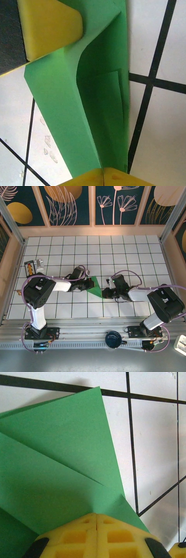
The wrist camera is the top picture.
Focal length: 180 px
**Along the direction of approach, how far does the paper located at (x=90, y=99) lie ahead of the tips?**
Still 1.2 inches.

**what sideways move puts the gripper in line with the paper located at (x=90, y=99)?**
My estimate is 0.3 inches left.

